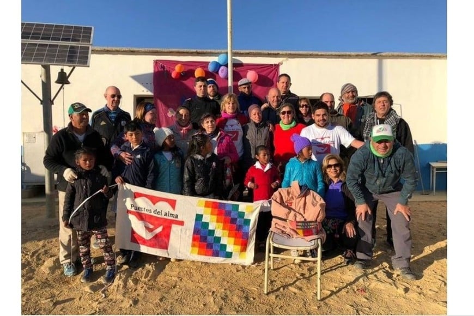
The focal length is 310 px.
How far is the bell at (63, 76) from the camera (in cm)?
537.1
